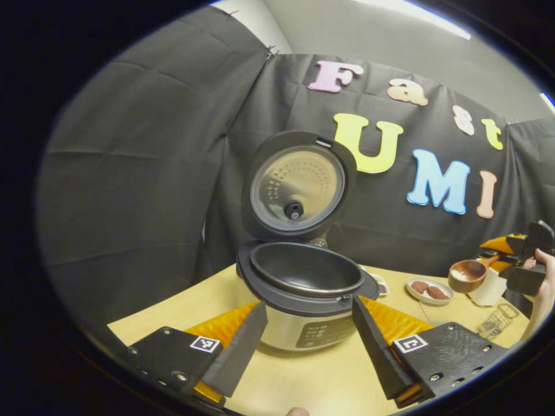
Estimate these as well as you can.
Q: Guess how far pixel (x=261, y=295) is from the lens.
A) 0.215 metres B) 0.360 metres C) 0.128 metres D) 0.077 metres
A: A)
Q: Pixel (x=261, y=295) from pixel (x=442, y=167), distance?
A) 1.003 metres B) 1.583 metres C) 2.498 metres
A: A)
Q: Has pixel (x=309, y=189) got more than 0.2 metres of space between it and the camera?
A) Yes B) No
A: A)
Q: ok so pixel (x=341, y=334) and pixel (x=451, y=216), which one is further away from the camera in this shot
A) pixel (x=451, y=216) B) pixel (x=341, y=334)
A: A)
